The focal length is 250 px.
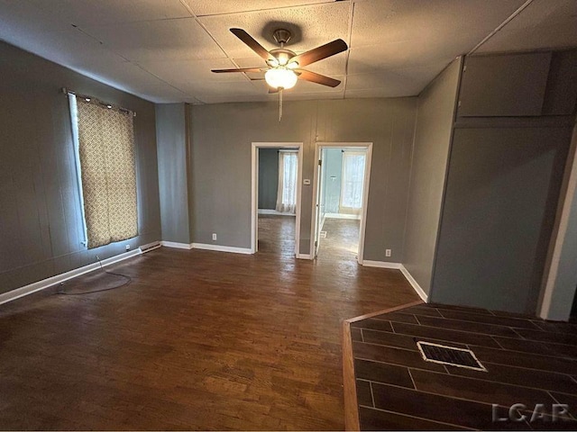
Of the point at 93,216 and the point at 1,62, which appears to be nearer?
the point at 1,62

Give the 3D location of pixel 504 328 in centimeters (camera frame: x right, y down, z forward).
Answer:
(206, 108, 235)

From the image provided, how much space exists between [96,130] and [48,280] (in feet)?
6.63

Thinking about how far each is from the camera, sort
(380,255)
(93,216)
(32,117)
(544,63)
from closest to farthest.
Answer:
1. (544,63)
2. (32,117)
3. (93,216)
4. (380,255)

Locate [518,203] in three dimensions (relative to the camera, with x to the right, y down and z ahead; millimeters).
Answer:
(2349, -124, 2516)

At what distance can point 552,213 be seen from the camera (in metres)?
2.46

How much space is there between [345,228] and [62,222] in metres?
5.87

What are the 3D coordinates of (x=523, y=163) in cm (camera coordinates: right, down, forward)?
(234, -53, 246)

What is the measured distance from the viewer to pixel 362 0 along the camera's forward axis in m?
1.72

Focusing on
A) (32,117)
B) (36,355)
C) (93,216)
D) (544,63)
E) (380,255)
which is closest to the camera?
(36,355)

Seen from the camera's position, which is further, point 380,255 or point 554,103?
point 380,255

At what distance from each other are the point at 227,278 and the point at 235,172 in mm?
1965

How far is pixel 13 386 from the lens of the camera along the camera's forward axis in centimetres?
163

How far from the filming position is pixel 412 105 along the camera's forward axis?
3695 mm

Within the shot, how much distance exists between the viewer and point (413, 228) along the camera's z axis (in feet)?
11.7

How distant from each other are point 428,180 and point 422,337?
1.86 meters

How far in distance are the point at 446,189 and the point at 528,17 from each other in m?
1.45

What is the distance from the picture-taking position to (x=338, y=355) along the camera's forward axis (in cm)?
200

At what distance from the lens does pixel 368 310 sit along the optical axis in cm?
272

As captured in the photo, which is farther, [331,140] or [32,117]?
[331,140]

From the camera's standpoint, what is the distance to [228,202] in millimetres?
4602

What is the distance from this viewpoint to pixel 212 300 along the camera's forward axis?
285cm

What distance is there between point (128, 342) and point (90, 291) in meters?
1.37
